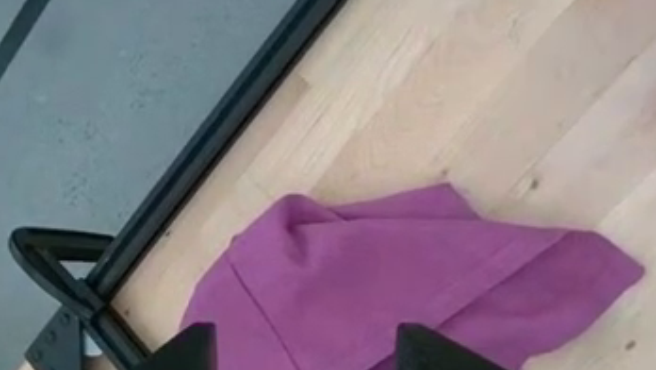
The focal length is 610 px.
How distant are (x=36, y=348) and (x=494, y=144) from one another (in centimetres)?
35.7

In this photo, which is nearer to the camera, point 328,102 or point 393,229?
point 393,229

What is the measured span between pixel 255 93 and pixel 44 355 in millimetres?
252

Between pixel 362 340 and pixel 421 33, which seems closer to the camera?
pixel 362 340

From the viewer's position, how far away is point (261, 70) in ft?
1.366

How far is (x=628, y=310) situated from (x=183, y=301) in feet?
0.917

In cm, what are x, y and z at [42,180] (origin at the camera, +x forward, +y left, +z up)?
(152.9, 74.7, 1.6)

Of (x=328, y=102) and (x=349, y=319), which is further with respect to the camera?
(x=328, y=102)

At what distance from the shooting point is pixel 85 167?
58.51 inches

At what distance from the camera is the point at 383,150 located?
1.311 ft

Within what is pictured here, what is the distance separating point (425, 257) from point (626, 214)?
111 millimetres

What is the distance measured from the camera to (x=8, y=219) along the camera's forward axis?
1.553m

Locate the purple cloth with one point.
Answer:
(398, 314)

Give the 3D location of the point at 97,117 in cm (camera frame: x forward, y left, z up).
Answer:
(149.4, 57.9, 16.9)

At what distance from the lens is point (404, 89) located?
0.401 meters

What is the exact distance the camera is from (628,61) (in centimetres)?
36.5

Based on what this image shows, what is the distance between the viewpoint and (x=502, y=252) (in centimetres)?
34.3

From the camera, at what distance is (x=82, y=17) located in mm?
1550
